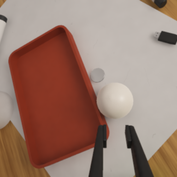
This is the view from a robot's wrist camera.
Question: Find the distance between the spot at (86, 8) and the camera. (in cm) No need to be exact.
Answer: ~27 cm

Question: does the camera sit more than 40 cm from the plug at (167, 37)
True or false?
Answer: false

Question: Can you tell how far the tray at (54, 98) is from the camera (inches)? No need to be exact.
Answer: ~10 in

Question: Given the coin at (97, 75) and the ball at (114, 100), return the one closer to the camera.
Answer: the ball

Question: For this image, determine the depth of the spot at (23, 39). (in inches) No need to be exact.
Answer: ~12 in

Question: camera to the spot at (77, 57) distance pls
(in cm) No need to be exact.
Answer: ~24 cm

